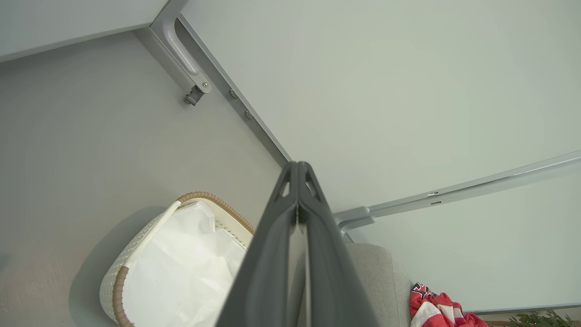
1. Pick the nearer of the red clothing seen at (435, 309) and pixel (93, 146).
pixel (93, 146)
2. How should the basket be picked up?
Grip it gently by its rim and keep it level so that nothing inside spills out.
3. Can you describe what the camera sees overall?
A dark gripper points into a tilted view with large pale panels and metal frame pieces. Below them is a light basket with a tan rim and a white lining, next to a grey padded surface. Some red and white fabric and a bit of greenery show near the lower right corner.
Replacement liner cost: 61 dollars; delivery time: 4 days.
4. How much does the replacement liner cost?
The replacement liner costs 61 dollars.
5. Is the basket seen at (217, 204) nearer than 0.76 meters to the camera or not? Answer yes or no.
yes
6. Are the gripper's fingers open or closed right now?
They look closed.
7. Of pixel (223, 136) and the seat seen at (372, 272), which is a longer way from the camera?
pixel (223, 136)
